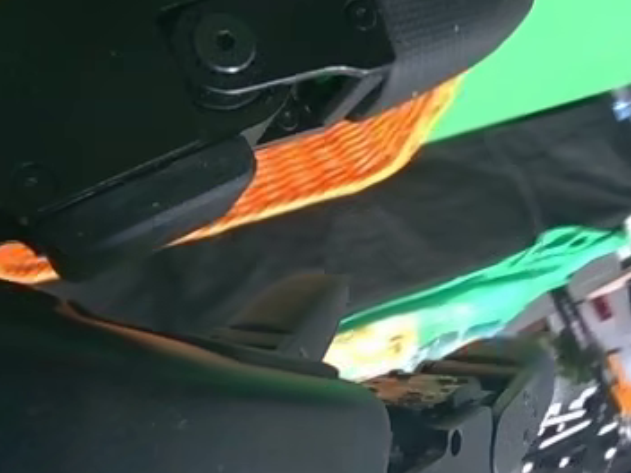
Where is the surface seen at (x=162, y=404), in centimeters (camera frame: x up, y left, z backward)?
(-1.4, 1.3, -6.0)

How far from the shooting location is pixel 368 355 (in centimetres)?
102.0

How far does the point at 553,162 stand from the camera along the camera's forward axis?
1.055 m

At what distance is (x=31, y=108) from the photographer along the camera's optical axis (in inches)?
2.75

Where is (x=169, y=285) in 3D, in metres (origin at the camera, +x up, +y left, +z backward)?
(-0.063, 0.183, -0.908)

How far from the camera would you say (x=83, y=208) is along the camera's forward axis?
71 mm

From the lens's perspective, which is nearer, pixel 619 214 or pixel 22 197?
pixel 22 197

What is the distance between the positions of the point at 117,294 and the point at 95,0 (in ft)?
2.784

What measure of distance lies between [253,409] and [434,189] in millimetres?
971

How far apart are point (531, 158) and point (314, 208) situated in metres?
0.353

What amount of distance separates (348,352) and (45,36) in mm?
956

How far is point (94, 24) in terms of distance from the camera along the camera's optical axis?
0.074 meters

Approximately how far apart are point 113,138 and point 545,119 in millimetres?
1067

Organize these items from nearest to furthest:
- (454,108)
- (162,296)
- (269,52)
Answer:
(269,52) → (454,108) → (162,296)

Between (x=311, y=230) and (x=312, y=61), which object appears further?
(x=311, y=230)

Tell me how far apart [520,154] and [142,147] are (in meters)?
1.036

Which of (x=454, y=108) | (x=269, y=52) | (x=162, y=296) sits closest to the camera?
(x=269, y=52)

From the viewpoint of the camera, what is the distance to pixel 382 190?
1002 millimetres

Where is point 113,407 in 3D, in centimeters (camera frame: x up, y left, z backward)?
(-1.4, 1.6, -5.7)

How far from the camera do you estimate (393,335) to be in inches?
39.91

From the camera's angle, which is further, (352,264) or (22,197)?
(352,264)

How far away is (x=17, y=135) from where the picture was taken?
69 mm

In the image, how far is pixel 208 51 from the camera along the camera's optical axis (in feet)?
0.255
